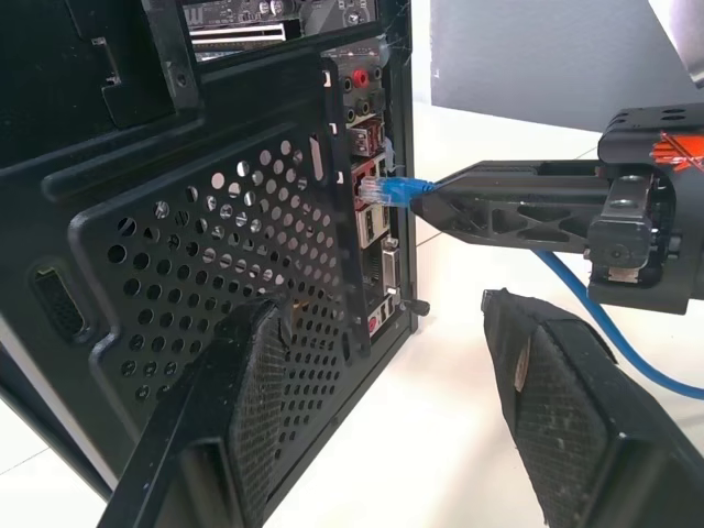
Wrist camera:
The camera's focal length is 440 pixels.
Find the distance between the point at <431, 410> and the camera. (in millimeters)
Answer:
Roughly 244 millimeters from the viewpoint.
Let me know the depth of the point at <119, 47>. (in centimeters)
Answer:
10.2 centimeters from the camera.
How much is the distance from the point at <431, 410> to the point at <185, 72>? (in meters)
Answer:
0.206 meters or so.
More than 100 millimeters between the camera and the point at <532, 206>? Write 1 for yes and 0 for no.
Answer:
1
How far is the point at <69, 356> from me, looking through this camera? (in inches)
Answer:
Roughly 4.3 inches.
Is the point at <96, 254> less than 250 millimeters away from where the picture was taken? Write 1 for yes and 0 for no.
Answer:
1
